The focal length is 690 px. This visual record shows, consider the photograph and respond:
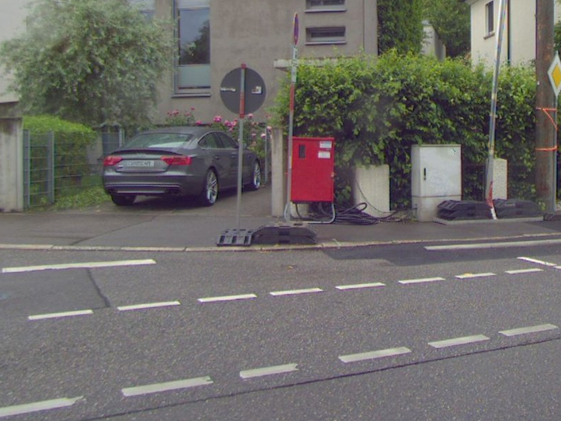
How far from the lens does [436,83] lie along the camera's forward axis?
1129 cm

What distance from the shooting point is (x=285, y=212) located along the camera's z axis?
921 cm

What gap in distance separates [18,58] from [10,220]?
6.04m

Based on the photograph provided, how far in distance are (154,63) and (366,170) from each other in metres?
7.06

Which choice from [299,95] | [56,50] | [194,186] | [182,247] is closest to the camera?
[182,247]

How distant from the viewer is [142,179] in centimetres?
1212

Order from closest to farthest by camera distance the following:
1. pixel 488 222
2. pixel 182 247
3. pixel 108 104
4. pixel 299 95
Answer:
pixel 182 247 → pixel 488 222 → pixel 299 95 → pixel 108 104

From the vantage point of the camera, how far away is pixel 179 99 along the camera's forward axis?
19.5m

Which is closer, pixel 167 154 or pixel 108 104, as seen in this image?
pixel 167 154

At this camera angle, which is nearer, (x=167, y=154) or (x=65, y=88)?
(x=167, y=154)

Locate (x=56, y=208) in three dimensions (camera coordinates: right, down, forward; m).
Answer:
(-3.67, -0.06, 12.18)

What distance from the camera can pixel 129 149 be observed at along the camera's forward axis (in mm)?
12170

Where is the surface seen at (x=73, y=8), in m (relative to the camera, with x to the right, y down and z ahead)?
(-4.23, -4.02, 14.64)

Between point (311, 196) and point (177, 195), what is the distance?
153 inches

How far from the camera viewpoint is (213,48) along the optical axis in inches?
752

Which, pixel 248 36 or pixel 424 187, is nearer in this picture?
pixel 424 187

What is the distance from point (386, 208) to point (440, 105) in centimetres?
194

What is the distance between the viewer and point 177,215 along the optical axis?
11.1 m

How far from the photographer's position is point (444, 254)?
8.24 meters

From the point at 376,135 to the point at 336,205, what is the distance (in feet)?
4.23

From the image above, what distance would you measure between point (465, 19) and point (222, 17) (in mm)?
22906

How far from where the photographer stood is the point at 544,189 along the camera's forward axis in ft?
39.3

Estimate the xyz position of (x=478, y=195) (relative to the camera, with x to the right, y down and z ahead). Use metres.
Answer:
(3.58, -0.24, 12.16)
